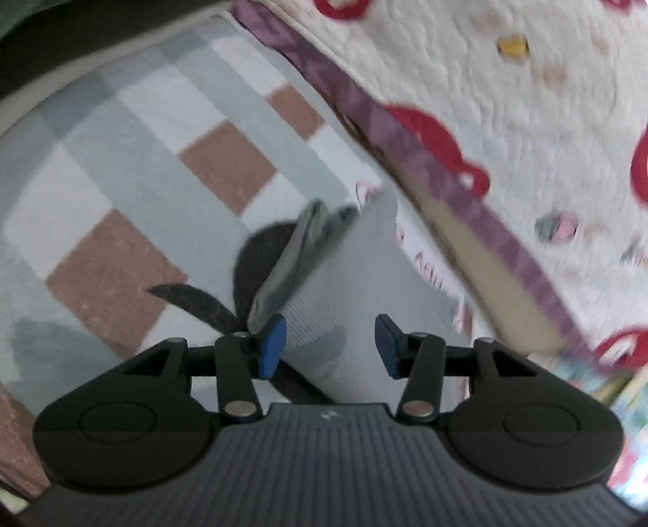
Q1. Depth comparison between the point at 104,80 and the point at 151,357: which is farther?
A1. the point at 104,80

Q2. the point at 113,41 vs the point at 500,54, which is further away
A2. the point at 500,54

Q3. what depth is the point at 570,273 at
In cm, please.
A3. ~41.8cm

